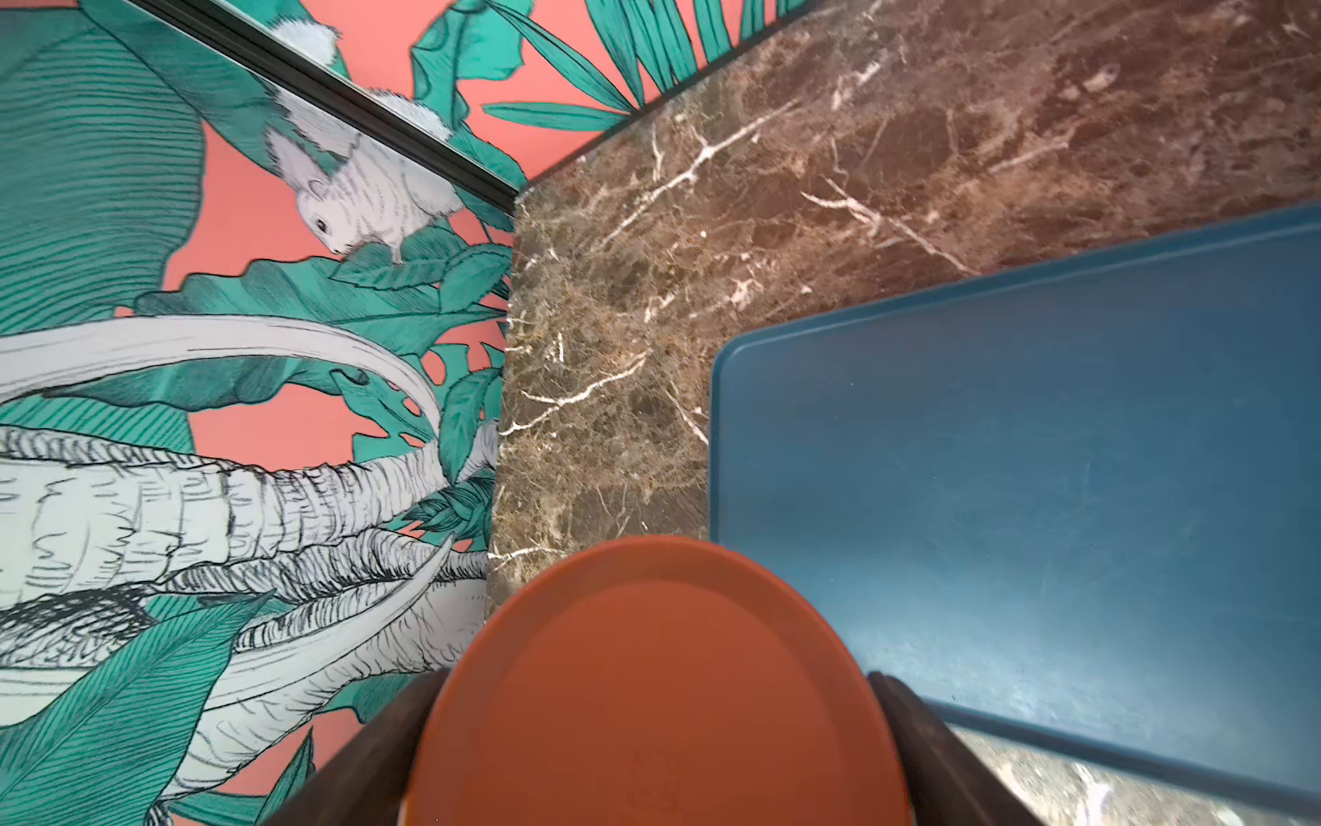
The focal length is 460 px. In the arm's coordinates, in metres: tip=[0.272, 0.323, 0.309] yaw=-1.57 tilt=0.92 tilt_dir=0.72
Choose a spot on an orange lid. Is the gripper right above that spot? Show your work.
Orange lid: at (658, 692)
Where the gripper would land: (657, 688)
Offset right in the picture ≈ 0.014 m
Offset up in the picture ≈ 0.006 m
Picture right, in the arm's axes = (cos(yaw), sin(yaw)) = (cos(-1.57), sin(-1.57)) = (0.001, -1.000)
Picture up, in the arm's axes = (-sin(yaw), cos(yaw)) = (1.000, 0.001)
Move = offset right · picture right + offset up · picture up = 0.014 · (0.001, -1.000) + 0.006 · (1.000, 0.001) = (0.006, -0.014) m
Target = tip + move = (0.272, 0.323) + (0.006, -0.014) = (0.278, 0.309) m
Length of the move = √(0.006² + (-0.014)²) = 0.015 m
Lined up (within 0.02 m)? 0.015 < 0.02, so yes
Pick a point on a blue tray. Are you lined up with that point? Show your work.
Blue tray: at (1015, 462)
Where the gripper would land: (657, 688)
Offset right in the picture ≈ 0.049 m
Offset up in the picture ≈ 0.065 m
Picture right, in the arm's axes = (cos(yaw), sin(yaw)) = (cos(-1.57), sin(-1.57)) = (0.001, -1.000)
Picture up, in the arm's axes = (-sin(yaw), cos(yaw)) = (1.000, 0.001)
Move = offset right · picture right + offset up · picture up = 0.049 · (0.001, -1.000) + 0.065 · (1.000, 0.001) = (0.065, -0.049) m
Target = tip + move = (0.272, 0.323) + (0.065, -0.049) = (0.337, 0.274) m
Length of the move = √(0.065² + (-0.049)²) = 0.081 m
Lined up (within 0.02 m)? 0.081 ≥ 0.02, so no
